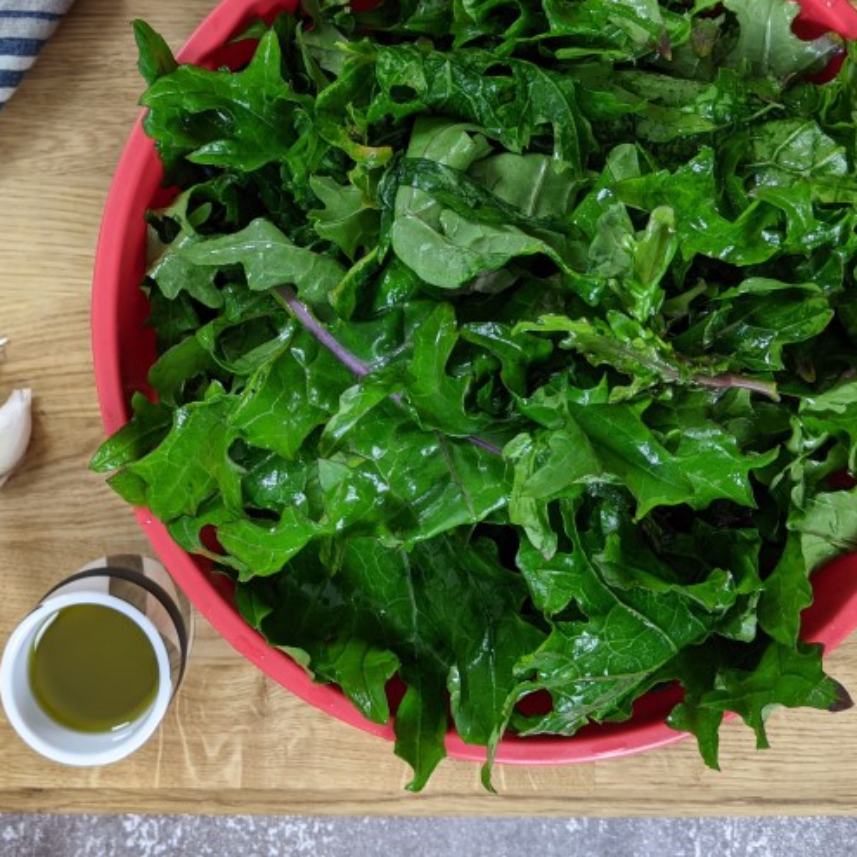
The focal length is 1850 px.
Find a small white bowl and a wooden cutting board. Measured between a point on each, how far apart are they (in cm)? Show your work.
Small white bowl: pixel (127, 601), depth ≈ 59.5 cm
Wooden cutting board: pixel (71, 511), depth ≈ 63.6 cm
Difference in the image plane ≈ 3.4 cm
Depth difference = 63.6 − 59.5 = 4.1 cm
Straight-line distance = √(difference in the image plane² + depth difference²) = √(3.4² + 4.1²) = 5.3 cm
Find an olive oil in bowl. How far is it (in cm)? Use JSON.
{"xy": [92, 669], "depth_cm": 62.3}
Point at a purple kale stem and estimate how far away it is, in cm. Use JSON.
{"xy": [345, 354], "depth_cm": 51.2}
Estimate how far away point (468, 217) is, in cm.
49.2
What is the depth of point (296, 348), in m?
0.513
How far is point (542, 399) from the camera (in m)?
0.492
